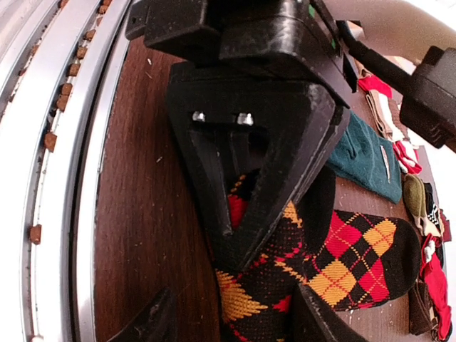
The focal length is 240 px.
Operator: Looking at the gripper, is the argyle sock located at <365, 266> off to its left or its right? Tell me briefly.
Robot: From what I can see, right.
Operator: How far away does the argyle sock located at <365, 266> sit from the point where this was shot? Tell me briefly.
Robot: Roughly 0.160 metres.
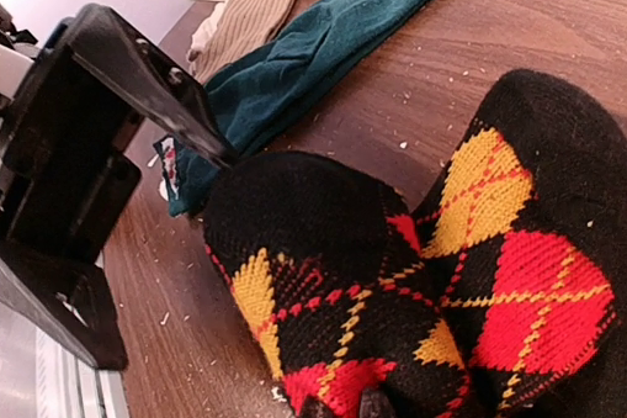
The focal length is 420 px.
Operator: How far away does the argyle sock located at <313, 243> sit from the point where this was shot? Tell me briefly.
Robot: Roughly 0.096 metres.
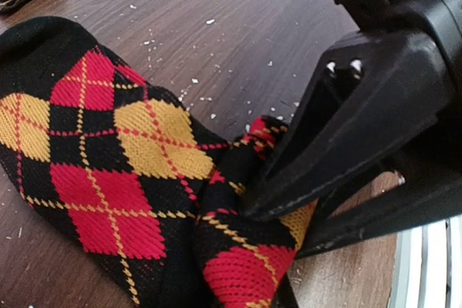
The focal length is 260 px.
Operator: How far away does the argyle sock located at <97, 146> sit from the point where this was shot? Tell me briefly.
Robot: Roughly 0.101 metres.
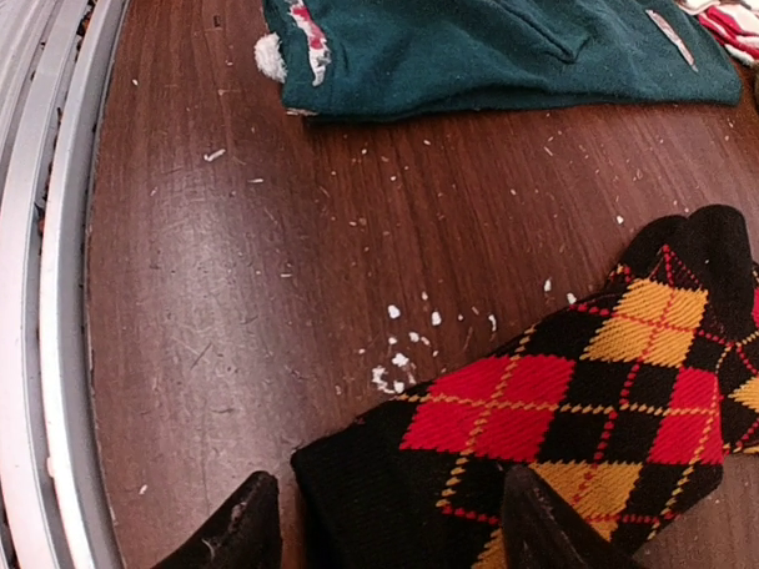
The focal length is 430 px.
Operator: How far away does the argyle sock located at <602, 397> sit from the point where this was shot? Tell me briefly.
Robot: Roughly 0.108 metres.
